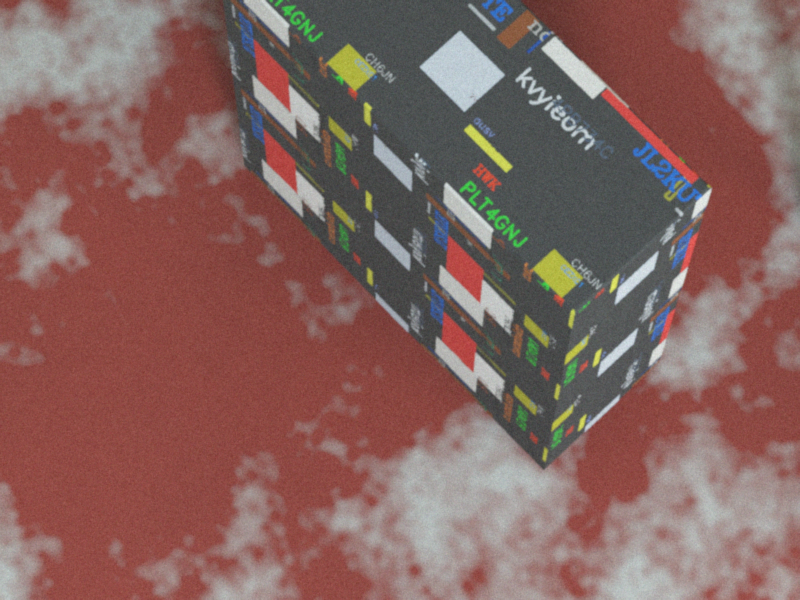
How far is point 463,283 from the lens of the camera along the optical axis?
1139 millimetres

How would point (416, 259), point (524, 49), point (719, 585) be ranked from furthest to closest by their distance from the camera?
point (719, 585) > point (416, 259) > point (524, 49)

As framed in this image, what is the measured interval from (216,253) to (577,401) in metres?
0.17

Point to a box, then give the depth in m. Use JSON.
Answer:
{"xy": [474, 193], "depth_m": 1.061}

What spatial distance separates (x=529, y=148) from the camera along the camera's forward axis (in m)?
1.06

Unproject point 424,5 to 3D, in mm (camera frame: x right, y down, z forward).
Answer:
(8, -92, 1077)

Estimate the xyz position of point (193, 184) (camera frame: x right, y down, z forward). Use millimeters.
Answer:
(-77, -43, 1286)

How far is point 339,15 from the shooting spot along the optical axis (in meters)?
1.08

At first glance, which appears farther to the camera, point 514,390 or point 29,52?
point 29,52

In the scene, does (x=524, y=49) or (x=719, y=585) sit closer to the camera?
(x=524, y=49)

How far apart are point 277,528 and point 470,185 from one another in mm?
233

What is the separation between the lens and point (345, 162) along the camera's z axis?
1148mm

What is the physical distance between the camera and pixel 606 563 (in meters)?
1.25

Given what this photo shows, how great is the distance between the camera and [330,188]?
1196mm

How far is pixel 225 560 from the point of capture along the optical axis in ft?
4.09

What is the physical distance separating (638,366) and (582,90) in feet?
0.62

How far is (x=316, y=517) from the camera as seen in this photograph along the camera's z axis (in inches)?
49.28

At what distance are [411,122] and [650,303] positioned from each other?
0.12m
